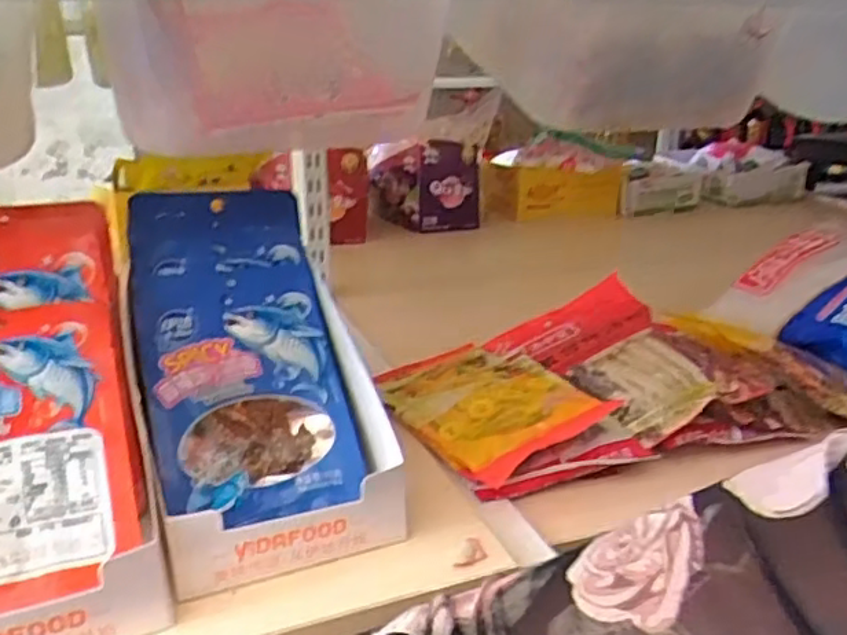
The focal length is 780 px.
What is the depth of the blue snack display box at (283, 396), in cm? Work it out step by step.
Edge pixels: (229, 190), (297, 569)
Physical size ≈ 23.0 cm
Size in the image = √((297 − 229)² + (569 − 190)²) = 385 px
Depth = focal length × physical size / size in the image = 780 × 23.0 / 385 = 46.6 cm
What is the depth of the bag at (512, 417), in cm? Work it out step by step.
Edge pixels: (376, 378), (619, 405)
Physical size ≈ 17.4 cm
Size in the image = √((619 − 376)² + (405 − 378)²) = 244 px
Depth = focal length × physical size / size in the image = 780 × 17.4 / 244 = 55.6 cm
